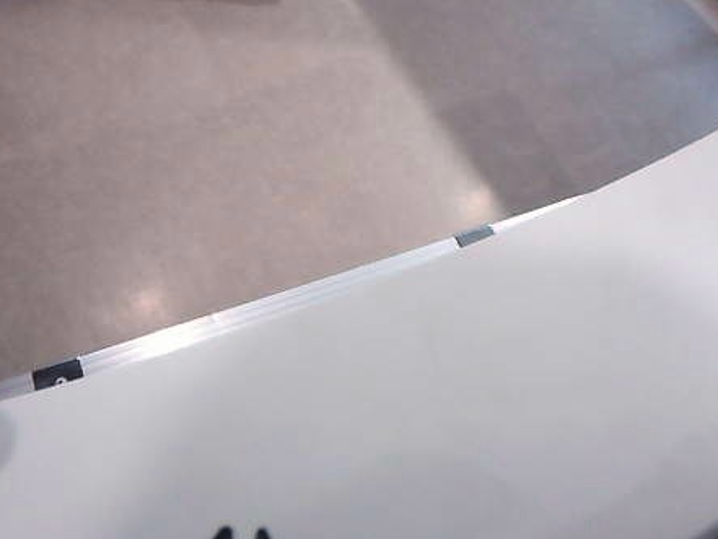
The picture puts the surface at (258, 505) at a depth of 0.9 ft.
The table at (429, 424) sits 1.0 ft from the camera.
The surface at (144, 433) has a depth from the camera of 0.9 ft.
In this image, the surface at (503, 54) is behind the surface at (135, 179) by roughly 0.8 ft.
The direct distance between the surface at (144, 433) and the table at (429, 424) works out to 0.4 ft.
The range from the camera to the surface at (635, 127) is 4.4 ft.
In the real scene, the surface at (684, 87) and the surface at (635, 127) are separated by 0.5 ft, point to point.
